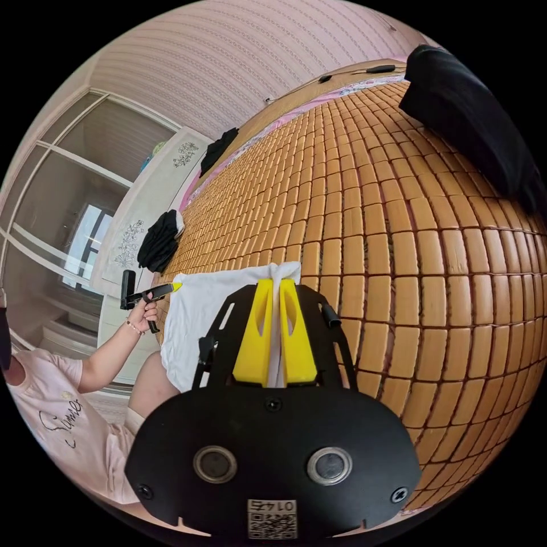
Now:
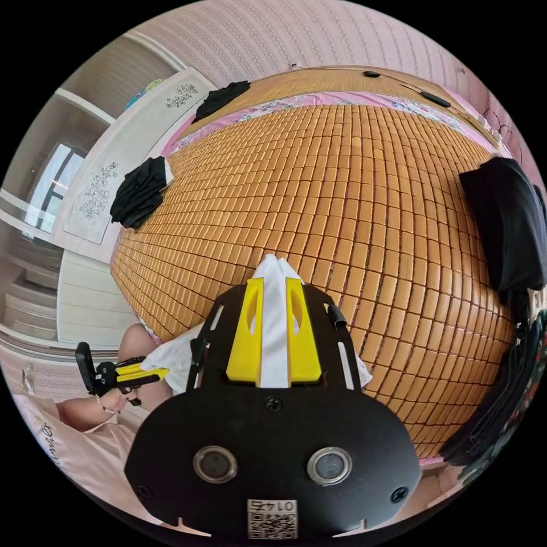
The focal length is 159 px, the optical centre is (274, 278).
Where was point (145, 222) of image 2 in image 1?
[167, 266]
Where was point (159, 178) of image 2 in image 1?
[171, 227]
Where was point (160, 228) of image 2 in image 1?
[176, 267]
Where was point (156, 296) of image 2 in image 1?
hidden
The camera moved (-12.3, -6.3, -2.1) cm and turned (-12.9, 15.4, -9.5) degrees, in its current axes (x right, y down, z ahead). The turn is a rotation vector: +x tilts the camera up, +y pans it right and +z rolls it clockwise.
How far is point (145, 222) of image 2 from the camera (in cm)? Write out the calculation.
Match in image 1: (167, 266)
Lens distortion: too large to triangulate
Depth by eye ≈ 50.3 cm
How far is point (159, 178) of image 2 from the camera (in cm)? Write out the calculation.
Match in image 1: (171, 227)
Lens distortion: too large to triangulate
Depth by eye ≈ 39.8 cm
